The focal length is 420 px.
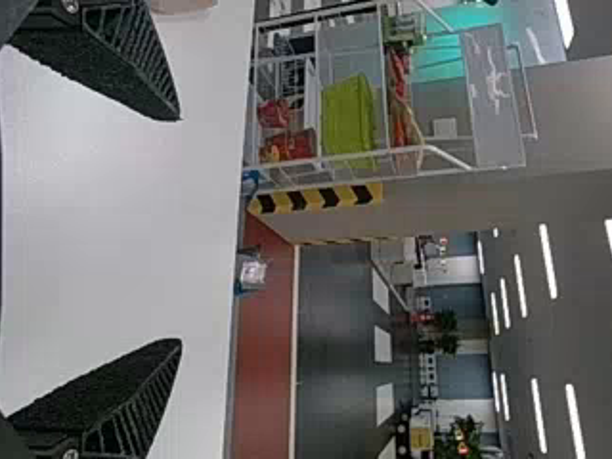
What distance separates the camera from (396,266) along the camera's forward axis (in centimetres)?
840.5

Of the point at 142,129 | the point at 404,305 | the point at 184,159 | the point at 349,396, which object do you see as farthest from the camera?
the point at 404,305

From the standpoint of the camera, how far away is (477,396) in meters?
11.325

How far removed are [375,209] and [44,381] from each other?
7.355 ft

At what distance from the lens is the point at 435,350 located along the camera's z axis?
12020 millimetres

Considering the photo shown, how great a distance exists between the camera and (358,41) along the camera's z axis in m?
2.208

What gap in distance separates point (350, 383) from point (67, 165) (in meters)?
4.781

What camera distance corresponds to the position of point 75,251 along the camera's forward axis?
13.43 inches

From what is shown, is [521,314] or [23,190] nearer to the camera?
[23,190]

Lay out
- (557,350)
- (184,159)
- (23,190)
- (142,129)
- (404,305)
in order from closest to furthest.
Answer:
(23,190) < (142,129) < (184,159) < (557,350) < (404,305)

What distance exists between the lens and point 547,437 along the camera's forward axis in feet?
22.177

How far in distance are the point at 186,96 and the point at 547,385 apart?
7.938 metres

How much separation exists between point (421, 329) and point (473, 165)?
36.137ft

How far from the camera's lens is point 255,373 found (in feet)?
8.080

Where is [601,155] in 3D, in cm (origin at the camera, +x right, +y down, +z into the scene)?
(147.2, -36.7, 191.5)

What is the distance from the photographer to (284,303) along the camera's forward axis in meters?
2.990

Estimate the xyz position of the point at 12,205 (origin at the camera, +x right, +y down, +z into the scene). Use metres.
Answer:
(-0.197, -0.016, 0.300)

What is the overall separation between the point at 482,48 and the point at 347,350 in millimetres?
3604

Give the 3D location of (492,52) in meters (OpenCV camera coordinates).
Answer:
(0.838, -0.796, 1.777)

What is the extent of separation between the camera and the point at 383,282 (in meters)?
7.952

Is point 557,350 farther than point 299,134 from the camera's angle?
Yes

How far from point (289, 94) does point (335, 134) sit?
1.153 meters

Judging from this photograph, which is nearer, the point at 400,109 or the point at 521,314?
the point at 400,109
